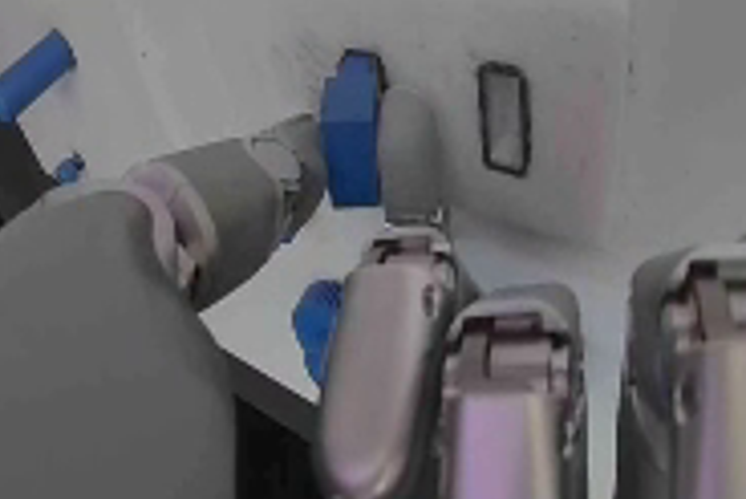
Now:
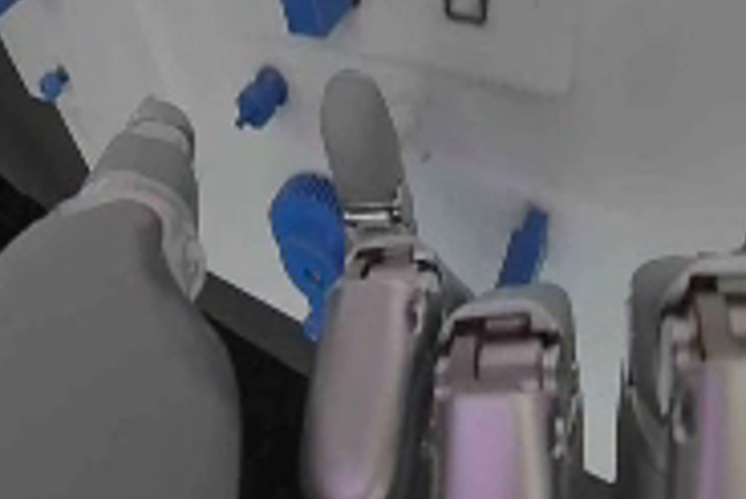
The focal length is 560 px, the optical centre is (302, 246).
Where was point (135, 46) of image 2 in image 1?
[156, 148]
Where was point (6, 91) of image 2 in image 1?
[20, 165]
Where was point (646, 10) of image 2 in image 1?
[689, 169]
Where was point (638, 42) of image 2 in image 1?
[679, 198]
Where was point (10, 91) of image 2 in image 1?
[25, 165]
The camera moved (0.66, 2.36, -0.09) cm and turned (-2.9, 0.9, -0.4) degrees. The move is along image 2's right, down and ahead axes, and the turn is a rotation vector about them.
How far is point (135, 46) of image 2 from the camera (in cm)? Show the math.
Same point in image 1: (156, 148)
Lens distortion: too large to triangulate
Depth ≈ 22.7 cm
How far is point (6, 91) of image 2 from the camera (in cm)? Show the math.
Same point in image 1: (20, 165)
Lens distortion: too large to triangulate
Depth ≈ 37.4 cm
